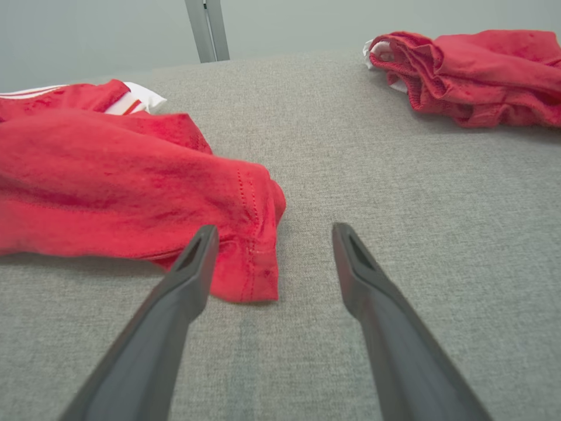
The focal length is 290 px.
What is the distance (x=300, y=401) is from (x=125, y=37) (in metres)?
0.770

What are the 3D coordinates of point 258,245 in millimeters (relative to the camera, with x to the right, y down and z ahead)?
(-11, 16, 132)

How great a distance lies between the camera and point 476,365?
12.6 cm

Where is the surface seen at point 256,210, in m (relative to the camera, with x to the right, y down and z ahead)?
(-0.011, 0.000, 0.135)

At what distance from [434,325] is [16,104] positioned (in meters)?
0.301

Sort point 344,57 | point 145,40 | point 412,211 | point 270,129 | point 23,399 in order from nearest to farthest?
1. point 23,399
2. point 412,211
3. point 270,129
4. point 344,57
5. point 145,40

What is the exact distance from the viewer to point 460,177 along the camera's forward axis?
7.54 inches

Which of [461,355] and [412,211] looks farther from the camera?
[412,211]

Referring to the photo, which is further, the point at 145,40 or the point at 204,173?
the point at 145,40

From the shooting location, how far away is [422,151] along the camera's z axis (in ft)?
0.687

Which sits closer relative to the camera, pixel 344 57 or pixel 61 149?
pixel 61 149

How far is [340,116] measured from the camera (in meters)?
0.241

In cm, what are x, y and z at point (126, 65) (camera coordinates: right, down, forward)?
(-36.7, -34.5, 65.4)

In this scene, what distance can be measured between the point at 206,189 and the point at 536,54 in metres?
0.318

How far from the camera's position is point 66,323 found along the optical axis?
138 millimetres

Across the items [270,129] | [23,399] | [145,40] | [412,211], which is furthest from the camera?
[145,40]

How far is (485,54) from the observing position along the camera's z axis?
0.207 meters

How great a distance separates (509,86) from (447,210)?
0.106 meters

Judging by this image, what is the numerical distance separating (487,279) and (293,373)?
0.351 ft

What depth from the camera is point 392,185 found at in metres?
0.187

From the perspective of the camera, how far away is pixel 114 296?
0.482ft

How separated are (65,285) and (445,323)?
0.197 meters

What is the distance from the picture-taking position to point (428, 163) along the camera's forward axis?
0.659 feet
